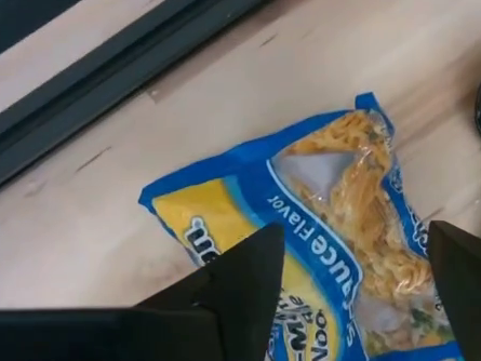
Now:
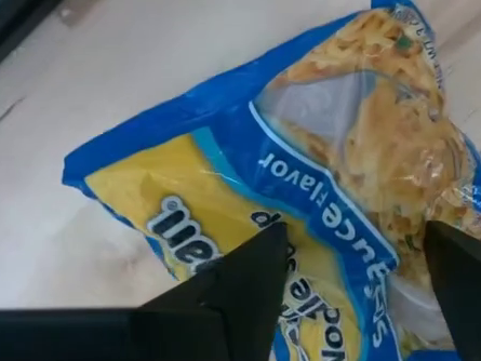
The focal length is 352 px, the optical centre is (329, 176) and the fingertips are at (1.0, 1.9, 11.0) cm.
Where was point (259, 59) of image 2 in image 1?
[278, 134]
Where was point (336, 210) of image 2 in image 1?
[323, 240]
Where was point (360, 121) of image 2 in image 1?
[343, 181]
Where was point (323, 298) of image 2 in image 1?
[313, 309]
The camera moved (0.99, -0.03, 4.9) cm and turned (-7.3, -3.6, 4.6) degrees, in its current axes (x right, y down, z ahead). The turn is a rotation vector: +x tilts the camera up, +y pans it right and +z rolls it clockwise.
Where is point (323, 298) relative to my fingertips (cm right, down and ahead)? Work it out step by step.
Same point in image 1: (313, 309)
Lens distortion: small
Corrected for the turn = (313, 309) rotated by (7.3, 3.6, -4.6) degrees = (344, 260)
Parallax in y = 260 - 298 = -38 px
Pixels from centre = 260 - 176 = 84 px
Depth = (focal length · move down - pixels from centre · move ahead) / parallax = (352 · (-0.03) - 84 · 4.9) / (-38) = (-10.56 - 411.6) / (-38) = -422.16 / (-38) = 11.1 cm
Right of the camera = (x - centre x) · depth / focal length = (323 - 329) · 11.1 / 352 = -0.2 cm
Down from the camera = (y - centre y) · depth / focal length = (298 - 176) · 11.1 / 352 = 3.8 cm
From the fingertips = (right, down, depth) - fingertips = (-0.2, 3.8, 11.1) - (1.0, 1.9, 11.0) = (-1.2, 1.9, 0.1) cm
If I closed now, would that point be between the fingertips? no
